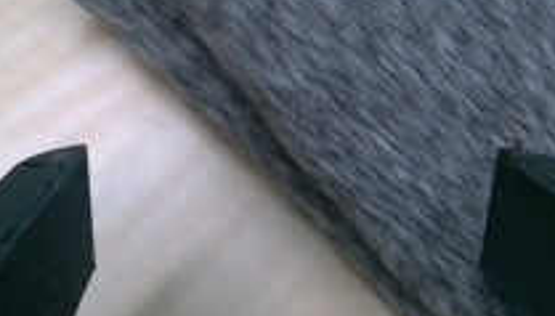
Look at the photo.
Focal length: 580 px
### Estimate the distance from the camera to point column 367, row 187.
Options: 25.1cm | 6.1cm | 50.7cm | 12.4cm
12.4cm

### What distance is there between point column 327, row 152 and the towel at column 418, row 35?
Options: 1.0cm | 1.8cm | 3.2cm | 6.0cm
3.2cm

### Report the depth value at point column 205, row 120.
Options: 13.8cm | 7.7cm
13.8cm

### distance from camera to the towel at column 418, row 35?
Options: 8.1cm | 5.2cm | 12.8cm | 20.2cm
12.8cm

### Tell me the distance from the camera to point column 96, row 216.
Options: 3.9cm | 12.6cm | 7.0cm
12.6cm

